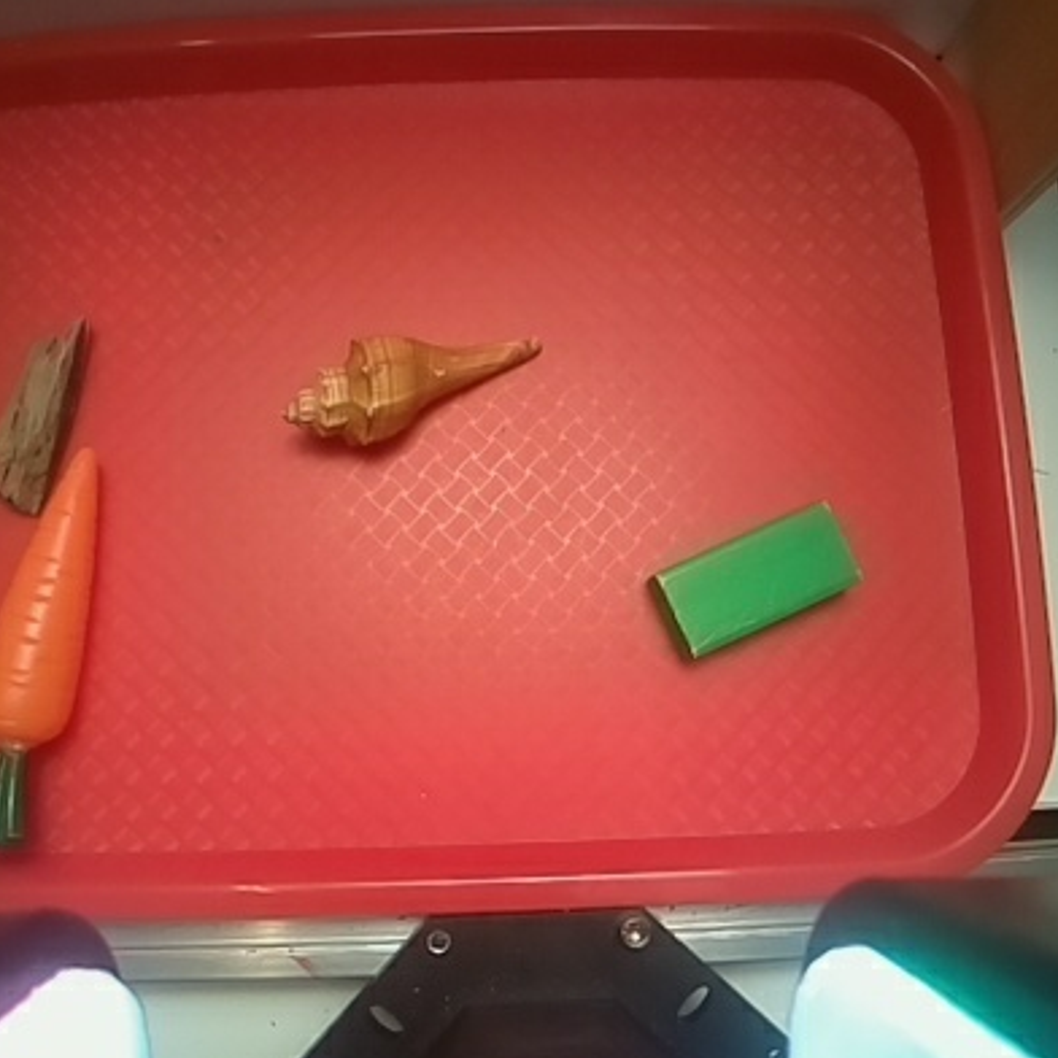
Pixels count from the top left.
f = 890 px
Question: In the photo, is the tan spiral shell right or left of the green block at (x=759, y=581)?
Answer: left

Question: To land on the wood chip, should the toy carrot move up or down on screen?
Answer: up

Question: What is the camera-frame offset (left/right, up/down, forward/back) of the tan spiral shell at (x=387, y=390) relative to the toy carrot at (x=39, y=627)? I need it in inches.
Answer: right by 4.6, up by 3.2 and forward by 0.3

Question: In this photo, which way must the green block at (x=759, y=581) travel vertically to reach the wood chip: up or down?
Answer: up

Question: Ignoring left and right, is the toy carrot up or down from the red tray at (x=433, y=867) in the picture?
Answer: up

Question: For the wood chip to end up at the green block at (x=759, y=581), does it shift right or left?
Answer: right

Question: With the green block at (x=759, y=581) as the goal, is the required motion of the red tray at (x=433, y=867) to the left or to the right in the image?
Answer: right

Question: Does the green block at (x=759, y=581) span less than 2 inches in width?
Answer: Yes.

